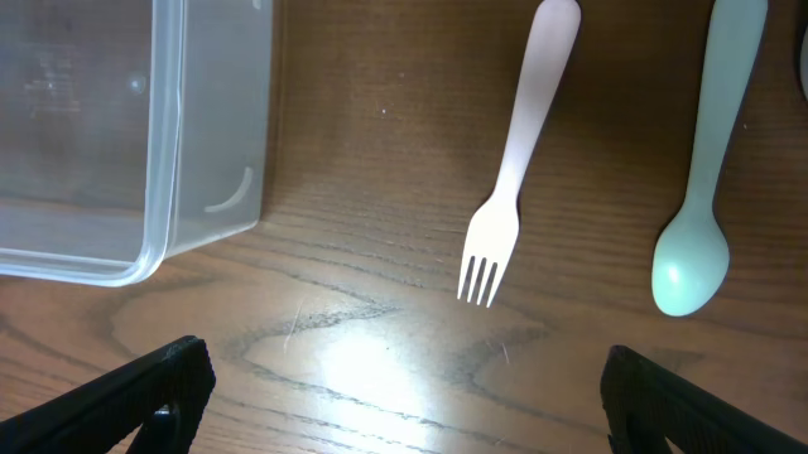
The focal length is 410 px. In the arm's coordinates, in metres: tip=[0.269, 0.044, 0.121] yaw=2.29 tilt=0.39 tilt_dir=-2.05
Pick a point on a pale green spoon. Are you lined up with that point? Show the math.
Pale green spoon: pixel (691, 254)
Going straight down, the gripper lands at: (437, 272)
Error right in the picture ≈ 0.124 m
Error up in the picture ≈ 0.015 m
Picture right, in the arm's axes = (cos(yaw), sin(yaw)) = (cos(2.29), sin(2.29)) = (-0.659, 0.752)
Picture up, in the arm's axes = (-sin(yaw), cos(yaw)) = (-0.752, -0.659)
Move = error right · picture right + error up · picture up = 0.124 · (-0.659, 0.752) + 0.015 · (-0.752, -0.659) = (-0.093, 0.083) m
New position = tip + move = (0.269, 0.044) + (-0.093, 0.083) = (0.176, 0.127) m
Length of the move = √((-0.093)² + 0.083²) = 0.125 m
Lined up (within 0.02 m)? 0.125 ≥ 0.02, so no
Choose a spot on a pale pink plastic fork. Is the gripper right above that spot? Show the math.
Pale pink plastic fork: pixel (493, 233)
Going straight down, the gripper lands at: (437, 272)
Error right in the picture ≈ 0.029 m
Error up in the picture ≈ 0.022 m
Picture right, in the arm's axes = (cos(yaw), sin(yaw)) = (cos(2.29), sin(2.29)) = (-0.659, 0.752)
Picture up, in the arm's axes = (-sin(yaw), cos(yaw)) = (-0.752, -0.659)
Move = error right · picture right + error up · picture up = 0.029 · (-0.659, 0.752) + 0.022 · (-0.752, -0.659) = (-0.036, 0.007) m
New position = tip + move = (0.269, 0.044) + (-0.036, 0.007) = (0.233, 0.051) m
Length of the move = √((-0.036)² + 0.007²) = 0.037 m
Lined up (within 0.02 m)? 0.037 ≥ 0.02, so no
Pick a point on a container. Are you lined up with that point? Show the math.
Container: pixel (135, 76)
Going straight down, the gripper lands at: (437, 272)
Error right in the picture ≈ -0.180 m
Error up in the picture ≈ 0.112 m
Picture right, in the arm's axes = (cos(yaw), sin(yaw)) = (cos(2.29), sin(2.29)) = (-0.659, 0.752)
Picture up, in the arm's axes = (-sin(yaw), cos(yaw)) = (-0.752, -0.659)
Move = error right · picture right + error up · picture up = -0.180 · (-0.659, 0.752) + 0.112 · (-0.752, -0.659) = (0.034, -0.209) m
New position = tip + move = (0.269, 0.044) + (0.034, -0.209) = (0.303, -0.165) m
Length of the move = √(0.034² + (-0.209)²) = 0.212 m
Lined up (within 0.02 m)? 0.212 ≥ 0.02, so no
